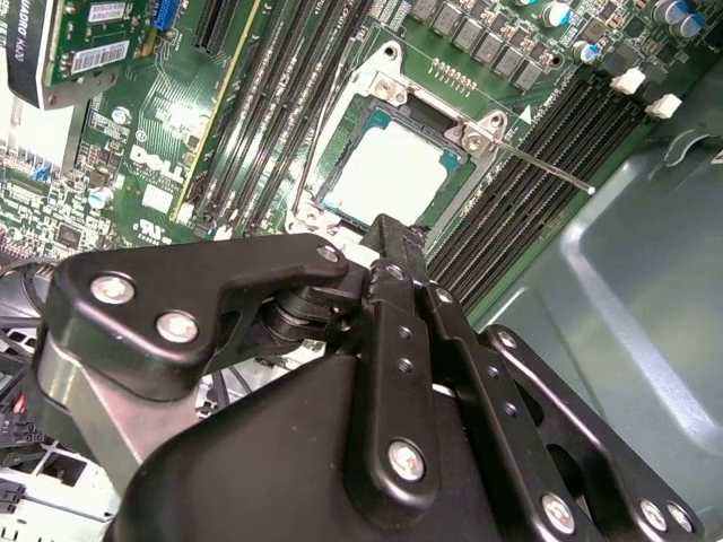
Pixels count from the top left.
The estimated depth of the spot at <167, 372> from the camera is 0.064 meters.
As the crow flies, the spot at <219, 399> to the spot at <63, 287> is 0.189 meters.
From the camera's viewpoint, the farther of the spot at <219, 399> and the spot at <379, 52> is the spot at <219, 399>.
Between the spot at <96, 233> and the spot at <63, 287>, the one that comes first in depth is the spot at <63, 287>.
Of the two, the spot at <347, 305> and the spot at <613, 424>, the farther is the spot at <613, 424>.
